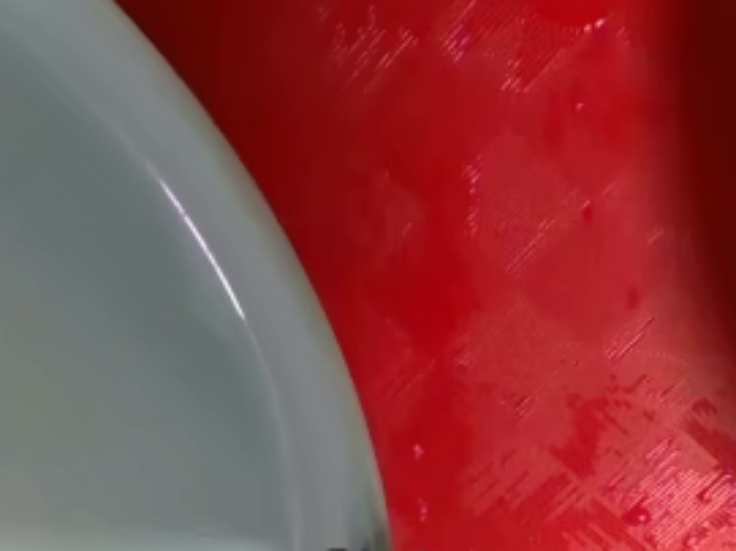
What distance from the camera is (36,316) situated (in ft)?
0.35

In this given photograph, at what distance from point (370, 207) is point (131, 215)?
2.9cm

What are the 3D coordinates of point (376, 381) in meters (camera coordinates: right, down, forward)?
(0.001, 0.012, 0.103)

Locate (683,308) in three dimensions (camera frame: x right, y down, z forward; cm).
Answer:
(3.5, 0.4, 9.9)

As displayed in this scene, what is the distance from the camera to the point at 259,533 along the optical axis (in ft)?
0.37

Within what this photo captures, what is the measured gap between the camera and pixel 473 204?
0.10 meters

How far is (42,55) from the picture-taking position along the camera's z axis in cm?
9.9

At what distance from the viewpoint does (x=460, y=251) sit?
0.10 m

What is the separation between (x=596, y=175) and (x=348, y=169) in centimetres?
2.7

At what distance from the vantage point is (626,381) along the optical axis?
3.99 inches

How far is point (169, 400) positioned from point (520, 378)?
0.04 meters

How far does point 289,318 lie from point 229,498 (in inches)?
0.99

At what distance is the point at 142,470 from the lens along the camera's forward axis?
112mm

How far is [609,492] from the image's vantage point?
0.10m

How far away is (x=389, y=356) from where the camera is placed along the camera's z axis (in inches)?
4.01

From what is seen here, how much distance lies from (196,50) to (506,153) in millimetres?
35

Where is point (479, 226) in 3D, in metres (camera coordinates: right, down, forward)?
(0.012, -0.005, 0.098)
